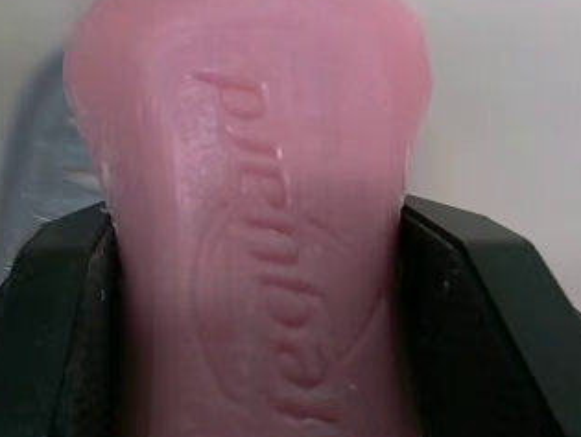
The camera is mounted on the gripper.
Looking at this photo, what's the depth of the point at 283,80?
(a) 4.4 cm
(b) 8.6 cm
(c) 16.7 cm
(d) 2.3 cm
b
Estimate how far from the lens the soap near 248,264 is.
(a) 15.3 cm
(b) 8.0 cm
b
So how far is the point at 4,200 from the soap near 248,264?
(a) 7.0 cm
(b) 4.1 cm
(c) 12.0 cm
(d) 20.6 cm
a
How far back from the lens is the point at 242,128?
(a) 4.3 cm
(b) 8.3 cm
b
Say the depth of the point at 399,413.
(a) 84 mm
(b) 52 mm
a
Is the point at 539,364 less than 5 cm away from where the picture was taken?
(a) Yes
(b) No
b
